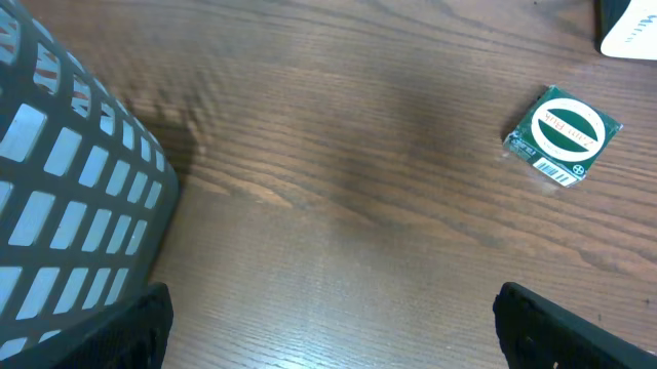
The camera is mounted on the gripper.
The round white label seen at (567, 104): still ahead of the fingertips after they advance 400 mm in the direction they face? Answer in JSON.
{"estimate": false}

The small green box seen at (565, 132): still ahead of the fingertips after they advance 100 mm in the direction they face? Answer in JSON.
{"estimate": true}

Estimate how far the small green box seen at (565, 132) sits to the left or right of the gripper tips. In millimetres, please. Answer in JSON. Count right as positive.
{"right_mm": 195}

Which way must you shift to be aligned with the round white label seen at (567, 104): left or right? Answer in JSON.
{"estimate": "right"}

